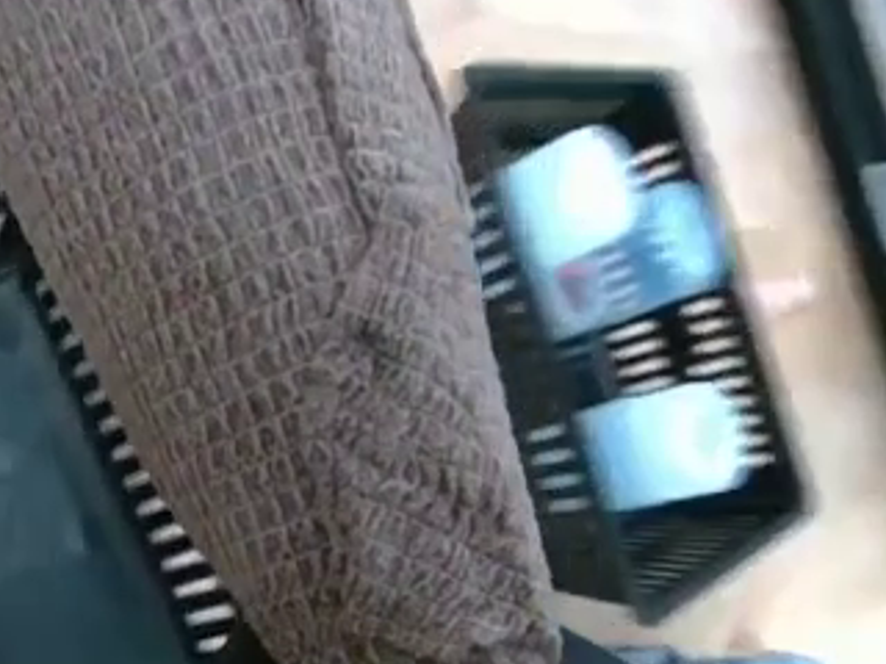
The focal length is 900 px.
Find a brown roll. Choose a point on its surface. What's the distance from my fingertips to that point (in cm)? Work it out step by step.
Where the fingertips would meet: at (395, 622), depth ≈ 11.0 cm
Brown roll: at (203, 98), depth ≈ 7.0 cm
Forward = object depth - fingertip depth = 7.0 - 11.0 = -4.0 cm
Right of the fingertips ≈ -1.9 cm
Down from the fingertips ≈ -4.8 cm
Total distance = sqrt(forward^2 + right^2 + down^2) = sqrt((-4.0)^2 + (-1.9)^2 + (-4.8)^2) = 6.5 cm
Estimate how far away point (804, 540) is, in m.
0.405
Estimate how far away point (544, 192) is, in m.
0.243
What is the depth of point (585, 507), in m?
0.240
